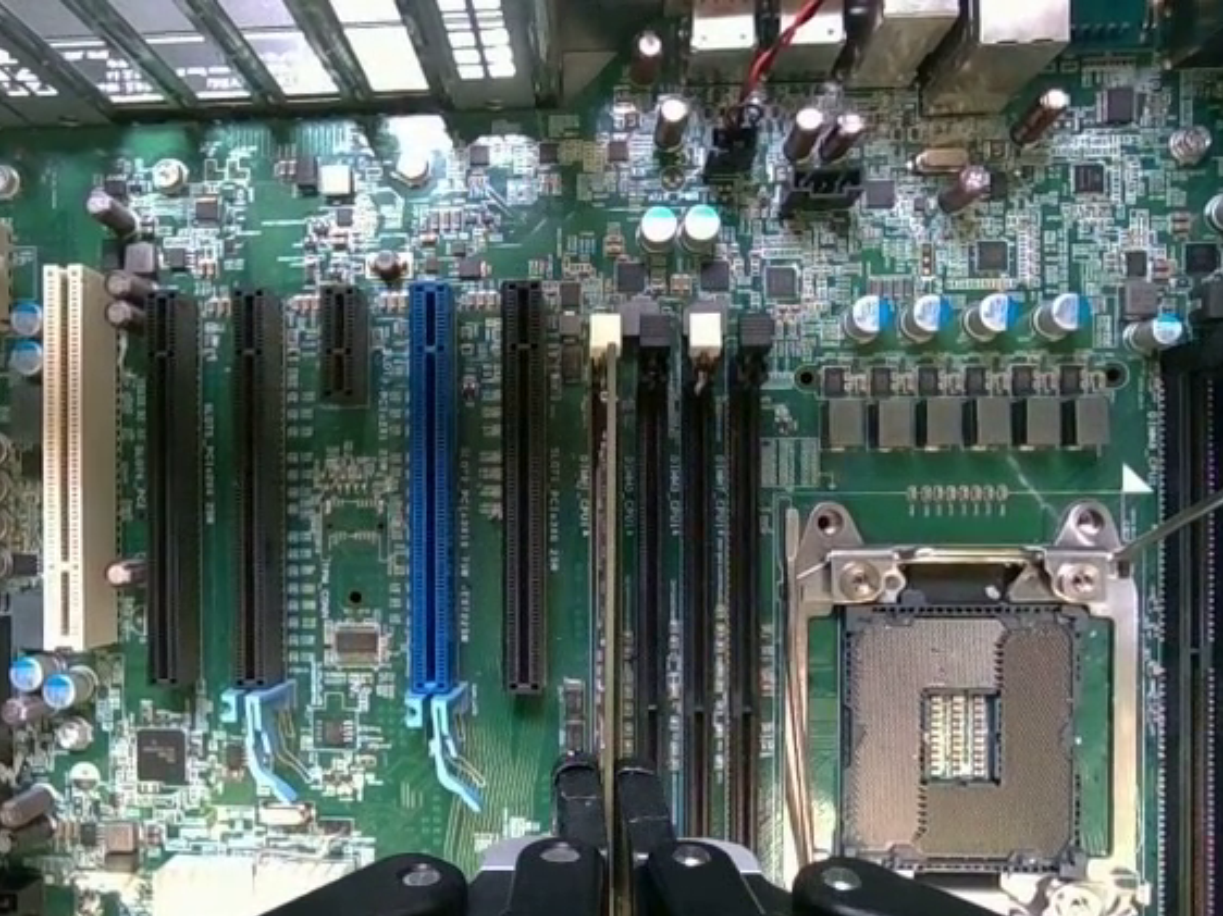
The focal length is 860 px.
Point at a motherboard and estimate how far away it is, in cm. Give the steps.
Pixel: (460, 447)
Opposite edges: (6, 547), (1161, 506)
Apparent size = √((1161 − 6)² + (547 − 506)²) = 1156 px
Physical size ≈ 26.3 cm
Distance from the camera = focal length × physical size ÷ apparent size = 860 × 26.3 ÷ 1156 = 19.6 cm
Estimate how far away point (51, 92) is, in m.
0.188
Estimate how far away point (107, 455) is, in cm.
19.6
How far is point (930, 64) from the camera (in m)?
0.179
